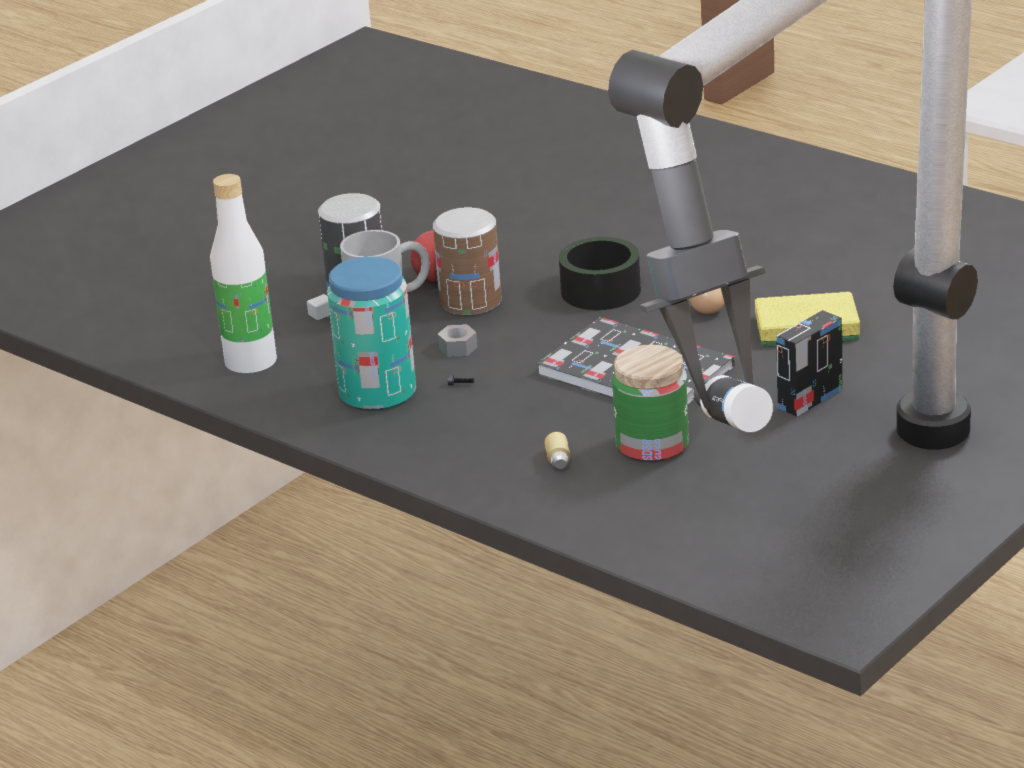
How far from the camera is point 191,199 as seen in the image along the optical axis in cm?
344.9

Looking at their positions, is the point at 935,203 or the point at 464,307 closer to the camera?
the point at 935,203

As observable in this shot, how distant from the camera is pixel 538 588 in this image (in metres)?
3.785

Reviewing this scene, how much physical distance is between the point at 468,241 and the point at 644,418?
39.7 cm

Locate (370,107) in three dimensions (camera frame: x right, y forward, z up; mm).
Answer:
(-196, 3665, 382)

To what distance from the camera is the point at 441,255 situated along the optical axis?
3095 mm

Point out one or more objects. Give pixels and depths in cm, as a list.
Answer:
- nut [457, 340]: 303.4 cm
- can [467, 261]: 308.4 cm

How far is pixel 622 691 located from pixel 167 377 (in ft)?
2.820

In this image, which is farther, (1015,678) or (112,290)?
(1015,678)

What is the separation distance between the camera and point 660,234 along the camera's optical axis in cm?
327.4

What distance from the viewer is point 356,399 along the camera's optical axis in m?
2.942

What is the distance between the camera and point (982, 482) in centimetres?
274.1

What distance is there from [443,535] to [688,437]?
1137mm

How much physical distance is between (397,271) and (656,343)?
0.318m

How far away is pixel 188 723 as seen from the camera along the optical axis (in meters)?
3.564

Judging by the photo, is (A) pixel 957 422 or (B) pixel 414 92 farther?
(B) pixel 414 92

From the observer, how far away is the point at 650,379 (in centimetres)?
276.4

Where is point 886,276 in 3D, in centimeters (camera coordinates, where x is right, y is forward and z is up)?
(44.4, 314.1, 12.7)
